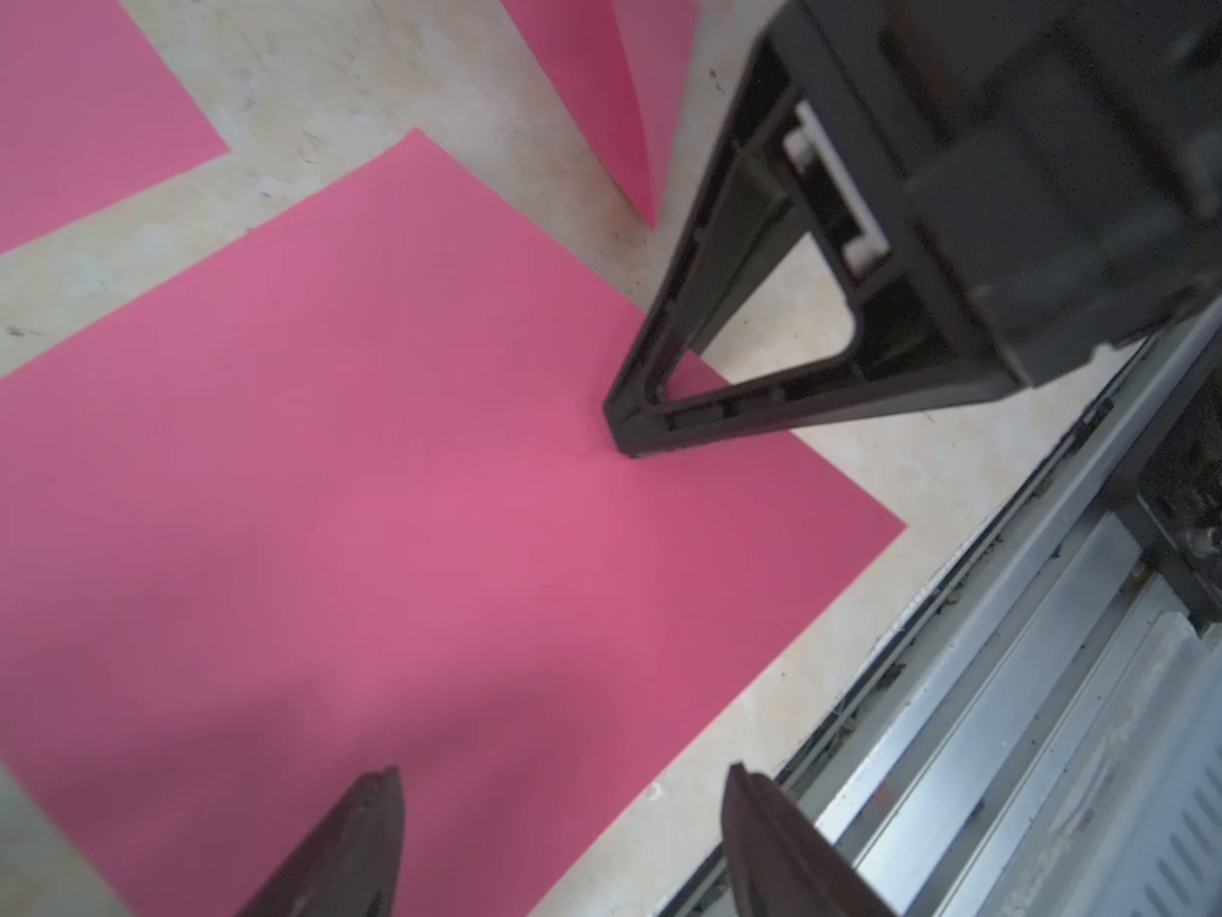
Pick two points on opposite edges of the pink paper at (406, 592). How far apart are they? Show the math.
True span ≈ 18.7 cm
Edge pixels: (144, 296), (609, 822)
Span in the image = √((609 - 144)² + (822 - 296)²) = 702 px
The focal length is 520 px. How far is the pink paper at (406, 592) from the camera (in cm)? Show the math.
Distance = focal length × true span / span in the image = 520 × 18.7 / 702 = 13.9 cm
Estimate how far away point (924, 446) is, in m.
0.202
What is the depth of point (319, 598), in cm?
13.8
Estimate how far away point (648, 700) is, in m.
0.152
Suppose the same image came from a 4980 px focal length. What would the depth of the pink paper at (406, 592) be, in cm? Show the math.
Distance = focal length × true span / span in the image = 4980 × 18.7 / 702 = 132.7 cm
